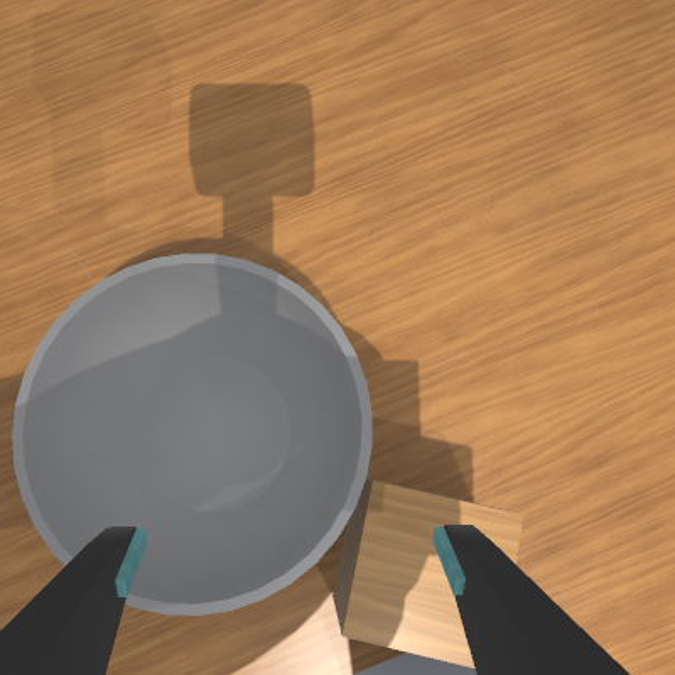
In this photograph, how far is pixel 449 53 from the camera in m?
0.225

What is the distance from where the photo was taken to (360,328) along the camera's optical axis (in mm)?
197

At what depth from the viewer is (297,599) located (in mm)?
173

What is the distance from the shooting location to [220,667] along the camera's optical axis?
0.545ft

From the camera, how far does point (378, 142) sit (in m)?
0.214

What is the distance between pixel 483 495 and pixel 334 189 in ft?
0.410

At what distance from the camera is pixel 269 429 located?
0.596ft

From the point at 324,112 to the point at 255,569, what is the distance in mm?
171

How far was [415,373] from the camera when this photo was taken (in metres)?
0.194

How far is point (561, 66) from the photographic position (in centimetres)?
22.7

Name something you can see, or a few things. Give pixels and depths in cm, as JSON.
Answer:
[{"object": "cube", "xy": [409, 569], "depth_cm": 13.9}, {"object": "bowl", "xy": [194, 429], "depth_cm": 18.0}]

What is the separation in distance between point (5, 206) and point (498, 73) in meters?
0.199

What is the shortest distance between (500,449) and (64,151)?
0.655ft

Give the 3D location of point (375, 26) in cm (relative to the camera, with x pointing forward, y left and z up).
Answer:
(22.6, -1.4, 12.3)

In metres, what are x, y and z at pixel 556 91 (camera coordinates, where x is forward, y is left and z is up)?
(0.224, -0.084, 0.094)
